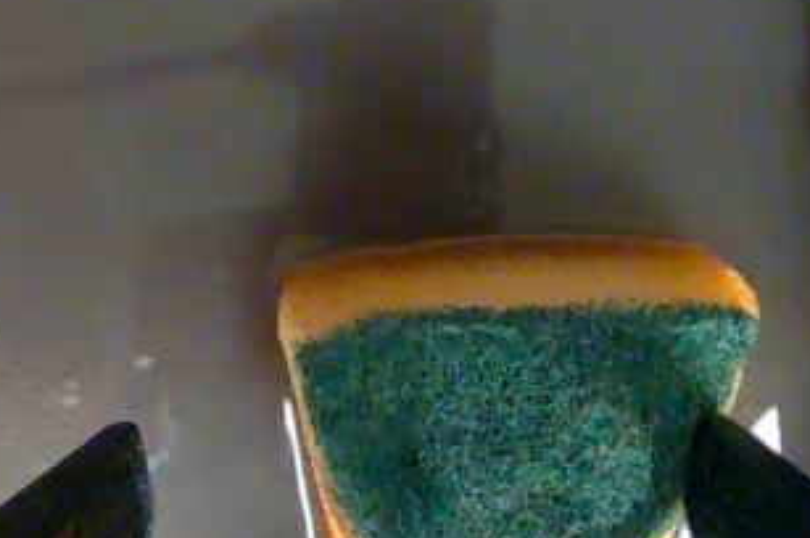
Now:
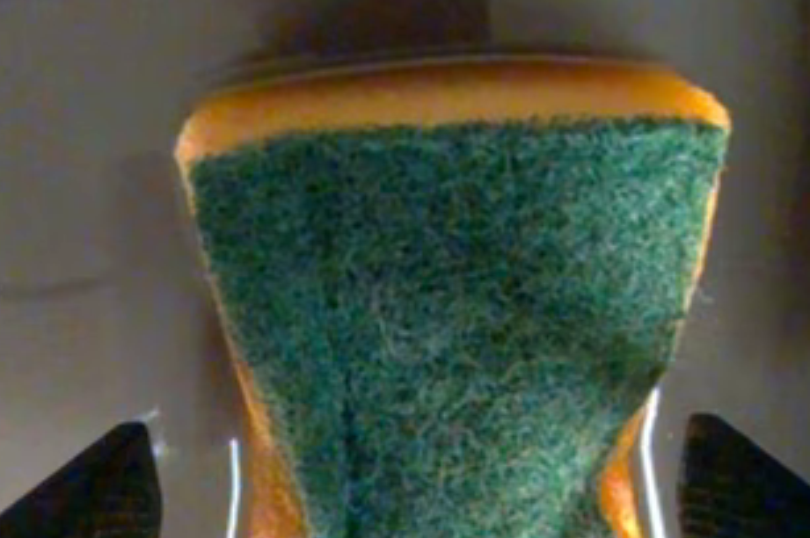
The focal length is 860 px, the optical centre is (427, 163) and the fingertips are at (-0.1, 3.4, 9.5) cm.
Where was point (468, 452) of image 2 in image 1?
out of view
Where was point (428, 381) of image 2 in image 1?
[497, 533]
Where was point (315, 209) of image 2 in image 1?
[402, 381]
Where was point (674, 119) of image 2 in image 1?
[713, 308]
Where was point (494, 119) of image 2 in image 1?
[558, 306]
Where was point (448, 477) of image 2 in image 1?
out of view
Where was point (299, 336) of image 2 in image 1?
[391, 492]
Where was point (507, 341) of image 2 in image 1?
[569, 503]
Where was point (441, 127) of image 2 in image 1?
[512, 312]
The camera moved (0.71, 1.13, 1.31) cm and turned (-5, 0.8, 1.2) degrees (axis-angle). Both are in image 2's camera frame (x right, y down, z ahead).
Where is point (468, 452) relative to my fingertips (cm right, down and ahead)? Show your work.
Match in image 1: out of view, so can't triangulate
Estimated depth ≈ 9.0 cm
Right of the camera = (x − centre x) × depth / focal length = (468 − 427) × 9.0 / 860 = 0.4 cm
Down from the camera = (y − centre y) × depth / focal length = (452 − 163) × 9.0 / 860 = 3.0 cm
From the fingertips = (right, down, depth) − fingertips = (0.4, 3.0, 9.0) − (-0.1, 3.4, 9.5) = (0.5, -0.4, -0.5) cm
Between the fingers? yes
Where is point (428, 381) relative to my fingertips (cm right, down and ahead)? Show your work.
Match in image 1: (497, 533)
Lens distortion: small
Corrected for the turn = (497, 533) rotated by (5, -0.8, -1.2) degrees = (490, 445)
Disparity in y = 445 − 381 = 64 px
Pixels from centre = 445 − 163 = 282 px
Depth = (focal length × move down − pixels from centre × move ahead) / disparity = (860 × 1.13 − 282 × 1.31) / 64 = (971.8 − 369.42) / 64 = 602.38 / 64 = 9.4 cm
Right of the camera = (x − centre x) × depth / focal length = (428 − 427) × 9.4 / 860 = 0.0 cm
Down from the camera = (y − centre y) × depth / focal length = (381 − 163) × 9.4 / 860 = 2.4 cm
From the fingertips = (right, down, depth) − fingertips = (0.0, 2.4, 9.4) − (-0.1, 3.4, 9.5) = (0.1, -1.0, -0.1) cm
Between the fingers? yes
